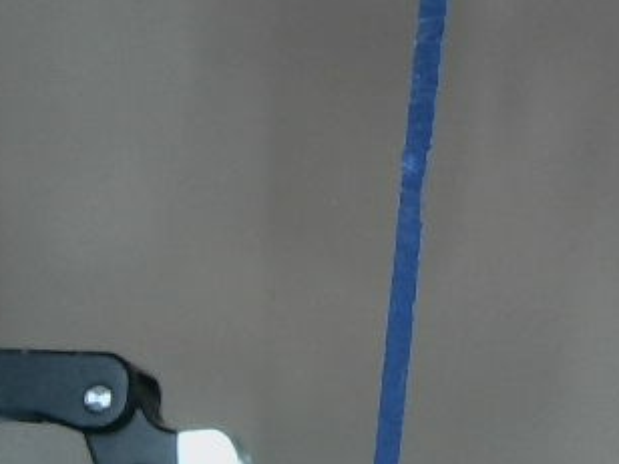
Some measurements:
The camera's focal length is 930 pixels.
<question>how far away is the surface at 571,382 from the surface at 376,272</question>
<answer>approximately 3.1 in</answer>
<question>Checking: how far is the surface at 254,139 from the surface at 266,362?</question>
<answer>approximately 3.6 in</answer>
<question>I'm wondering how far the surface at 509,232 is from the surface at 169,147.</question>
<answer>approximately 5.5 in</answer>
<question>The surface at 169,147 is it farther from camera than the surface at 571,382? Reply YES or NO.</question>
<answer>YES</answer>
